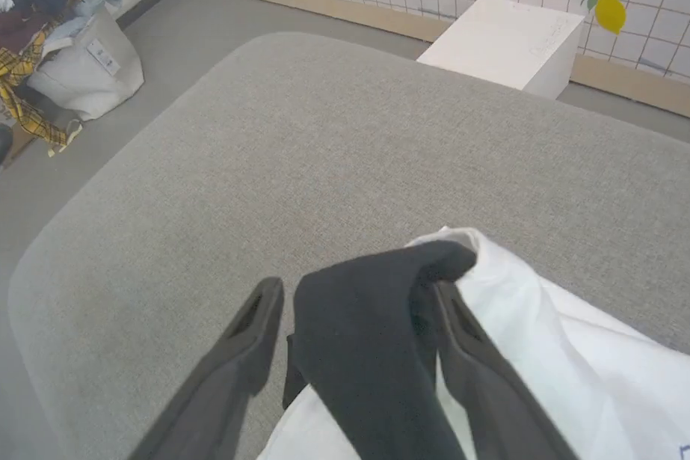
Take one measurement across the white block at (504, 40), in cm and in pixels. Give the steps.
Physical size ≈ 24.5 cm
Opposite edges: (450, 25), (573, 59)
Apparent size = √((573 − 450)² + (59 − 25)²) = 128 px
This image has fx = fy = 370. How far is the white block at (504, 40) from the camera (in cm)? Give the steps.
Depth = focal length × physical size / apparent size = 370 × 24.5 / 128 = 70.8 cm
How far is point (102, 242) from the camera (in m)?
0.372
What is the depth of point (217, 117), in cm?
42.3
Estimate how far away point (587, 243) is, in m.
0.230
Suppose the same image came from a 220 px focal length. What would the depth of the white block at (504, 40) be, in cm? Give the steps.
Depth = focal length × physical size / apparent size = 220 × 24.5 / 128 = 42.1 cm
